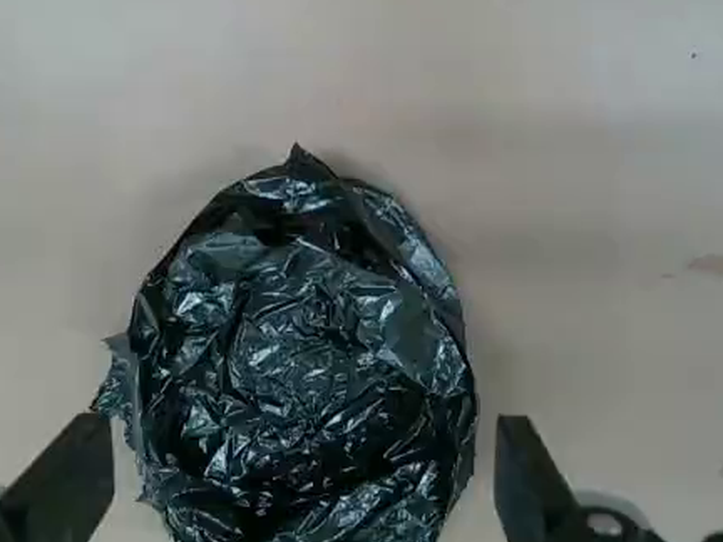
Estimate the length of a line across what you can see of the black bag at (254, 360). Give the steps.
Actual size: about 31.0 cm
Endpoints: (137, 298), (471, 474)
Apparent size = sqrt((471 - 137)^2 + (474 - 298)^2) = 378 px
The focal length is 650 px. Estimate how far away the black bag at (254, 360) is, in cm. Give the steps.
Distance = focal length * actual size / apparent size = 650 * 31.0 / 378 = 53.3 cm
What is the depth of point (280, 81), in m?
0.54
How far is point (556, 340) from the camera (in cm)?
59.7
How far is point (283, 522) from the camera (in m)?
0.58
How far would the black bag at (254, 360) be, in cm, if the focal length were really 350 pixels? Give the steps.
Distance = focal length * actual size / apparent size = 350 * 31.0 / 378 = 28.7 cm
